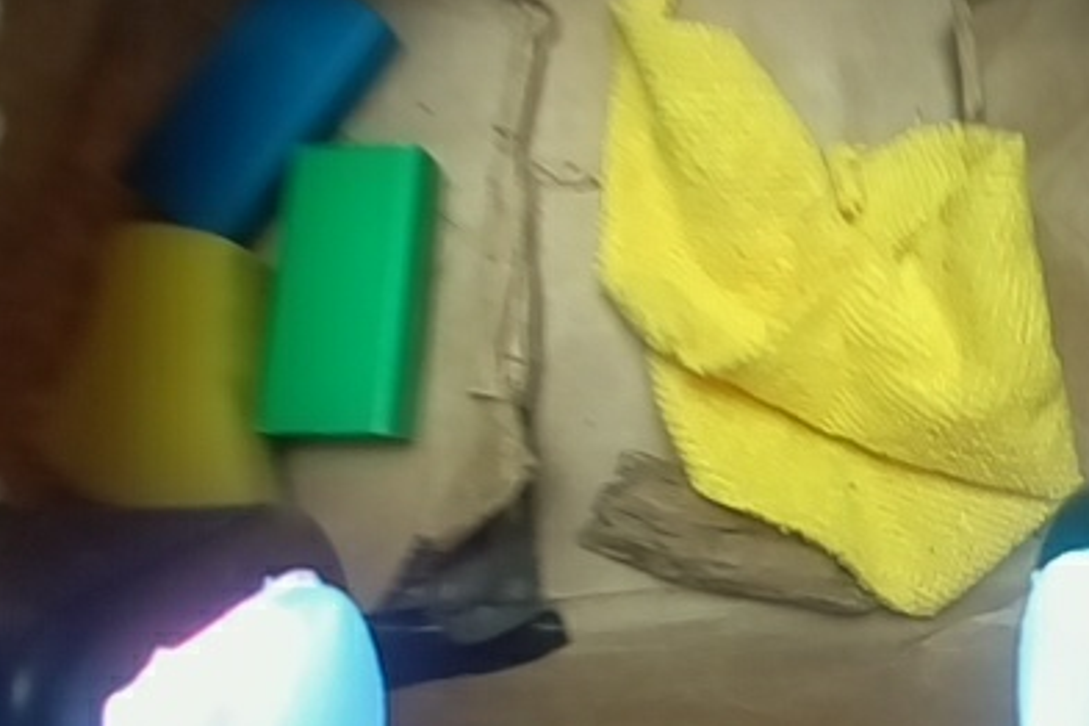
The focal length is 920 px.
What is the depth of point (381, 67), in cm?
21.1
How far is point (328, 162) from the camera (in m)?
0.194
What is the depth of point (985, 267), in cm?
16.7
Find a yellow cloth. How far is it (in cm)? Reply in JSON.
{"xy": [835, 308], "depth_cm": 17.9}
